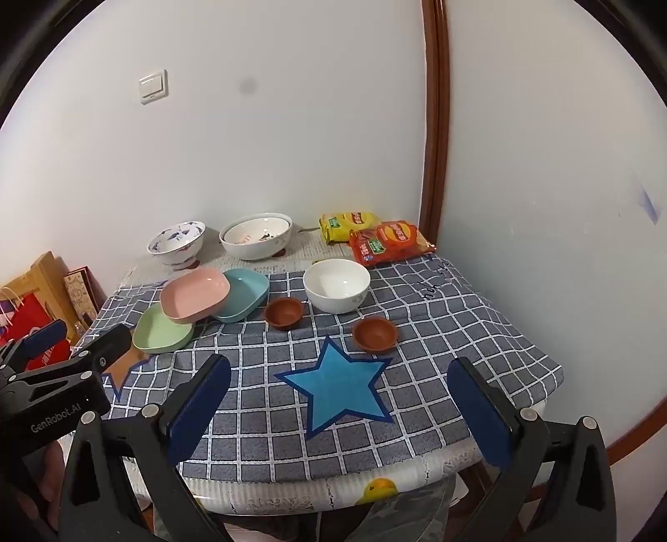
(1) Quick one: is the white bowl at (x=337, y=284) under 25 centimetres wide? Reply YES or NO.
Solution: YES
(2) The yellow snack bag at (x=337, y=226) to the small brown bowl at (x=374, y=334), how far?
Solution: 35 centimetres
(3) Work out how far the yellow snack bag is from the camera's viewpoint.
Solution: 67 centimetres
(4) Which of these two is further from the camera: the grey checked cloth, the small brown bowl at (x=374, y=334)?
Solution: the small brown bowl
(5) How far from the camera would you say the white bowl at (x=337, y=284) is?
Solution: 51 centimetres
